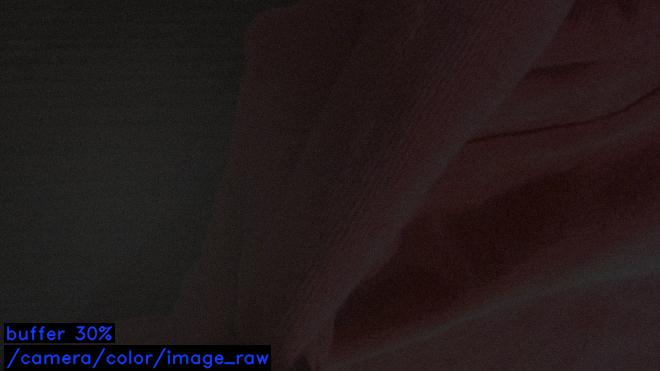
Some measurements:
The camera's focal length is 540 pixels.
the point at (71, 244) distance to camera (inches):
4.9
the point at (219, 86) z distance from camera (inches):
5.1
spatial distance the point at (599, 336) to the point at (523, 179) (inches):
1.8
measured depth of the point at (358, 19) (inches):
4.4
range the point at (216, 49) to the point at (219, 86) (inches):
0.3
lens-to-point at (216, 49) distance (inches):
5.0
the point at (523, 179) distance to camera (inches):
5.2
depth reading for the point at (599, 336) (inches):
5.6
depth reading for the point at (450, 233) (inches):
5.1
